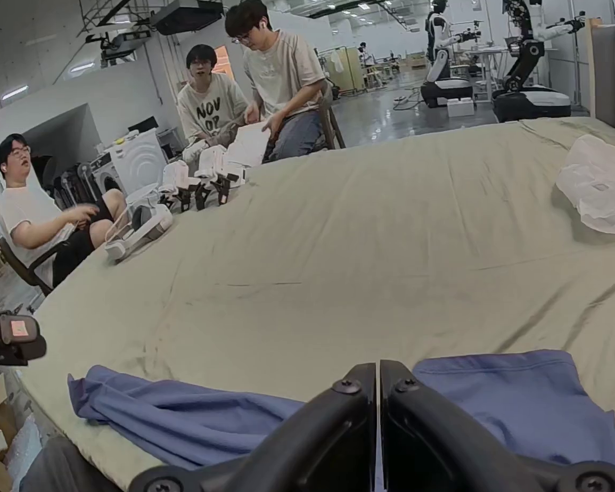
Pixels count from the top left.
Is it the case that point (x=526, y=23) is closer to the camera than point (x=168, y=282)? Nope
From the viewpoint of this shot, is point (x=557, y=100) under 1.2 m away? Nope
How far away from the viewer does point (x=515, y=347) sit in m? 0.252
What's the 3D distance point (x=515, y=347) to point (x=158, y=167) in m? 3.126
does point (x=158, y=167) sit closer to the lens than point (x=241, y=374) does Nope
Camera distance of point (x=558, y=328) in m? 0.241
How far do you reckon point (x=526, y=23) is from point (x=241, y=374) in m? 2.838
